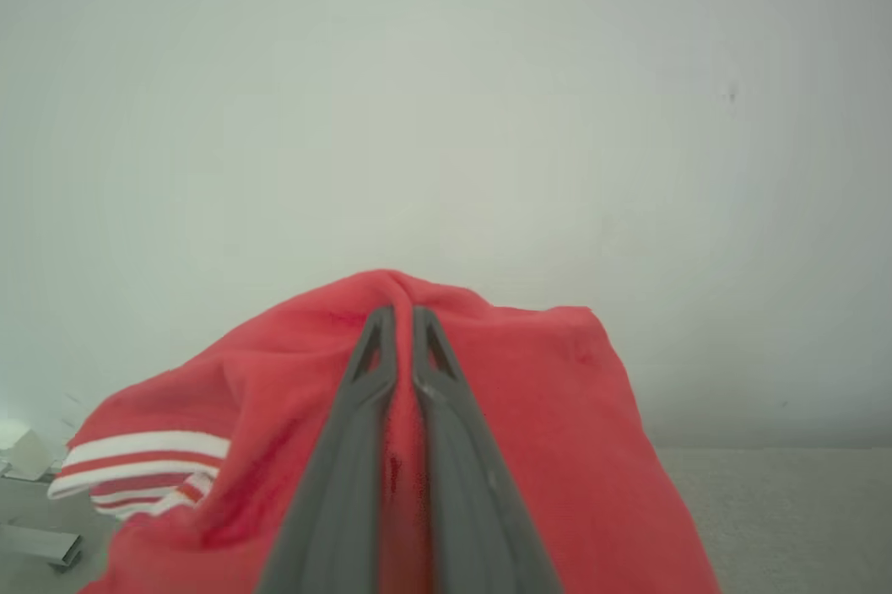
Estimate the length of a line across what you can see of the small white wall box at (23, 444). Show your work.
Physical size ≈ 6.6 cm
Endpoints: (6, 462), (35, 433)
Size in the image = √((35 - 6)² + (462 - 433)²) = 41 px
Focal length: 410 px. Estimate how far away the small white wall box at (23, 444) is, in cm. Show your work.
Depth = focal length × physical size / size in the image = 410 × 6.6 / 41 = 66.0 cm
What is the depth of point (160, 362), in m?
0.544
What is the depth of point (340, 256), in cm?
42.4
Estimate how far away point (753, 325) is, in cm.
39.2
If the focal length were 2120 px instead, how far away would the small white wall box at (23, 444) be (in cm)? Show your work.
Depth = focal length × physical size / size in the image = 2120 × 6.6 / 41 = 341.3 cm
